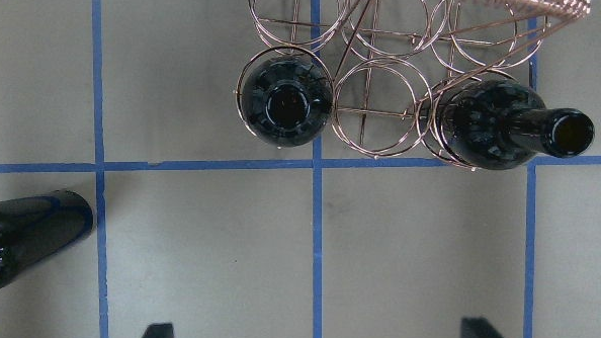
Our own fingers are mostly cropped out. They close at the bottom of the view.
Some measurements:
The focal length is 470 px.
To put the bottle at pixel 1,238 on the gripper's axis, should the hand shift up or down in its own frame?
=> Down
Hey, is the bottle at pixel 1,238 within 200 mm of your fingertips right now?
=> Nope
